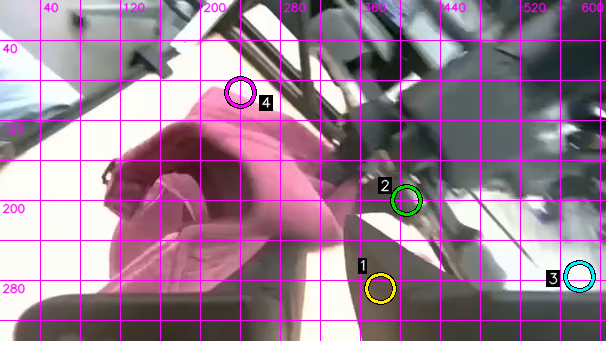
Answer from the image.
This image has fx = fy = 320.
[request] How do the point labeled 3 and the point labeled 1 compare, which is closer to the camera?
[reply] point labeled 1
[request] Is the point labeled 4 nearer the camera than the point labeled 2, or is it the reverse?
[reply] point labeled 2
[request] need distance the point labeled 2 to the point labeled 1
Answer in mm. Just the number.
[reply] 114
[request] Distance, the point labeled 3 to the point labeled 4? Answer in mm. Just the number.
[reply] 4538
